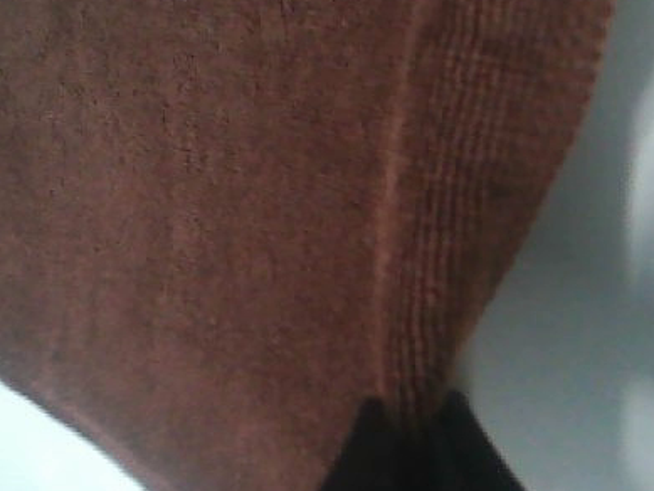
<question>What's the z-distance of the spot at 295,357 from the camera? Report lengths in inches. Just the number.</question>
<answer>6.2</answer>
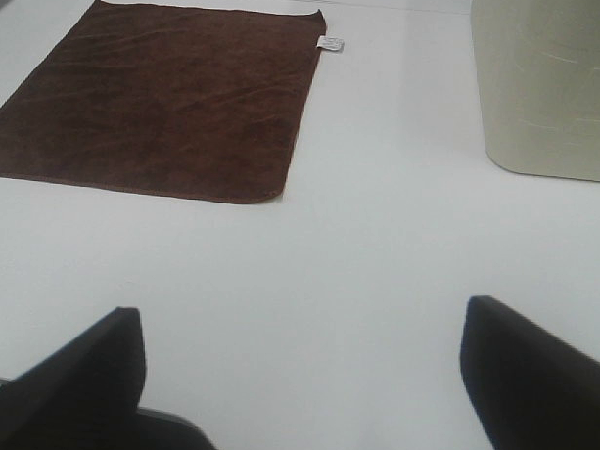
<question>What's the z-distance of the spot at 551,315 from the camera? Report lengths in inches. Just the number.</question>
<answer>14.8</answer>
